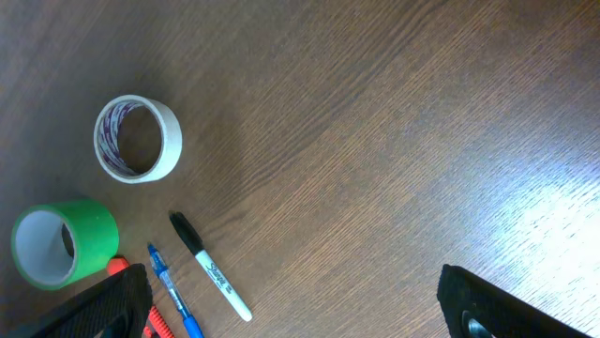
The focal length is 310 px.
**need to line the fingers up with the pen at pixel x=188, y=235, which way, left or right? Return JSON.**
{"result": "left"}

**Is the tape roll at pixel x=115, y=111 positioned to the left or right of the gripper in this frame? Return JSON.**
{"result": "left"}

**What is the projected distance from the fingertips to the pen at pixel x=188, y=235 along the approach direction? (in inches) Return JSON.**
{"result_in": 7.5}

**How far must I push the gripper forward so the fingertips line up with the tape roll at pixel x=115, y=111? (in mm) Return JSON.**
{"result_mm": 245}

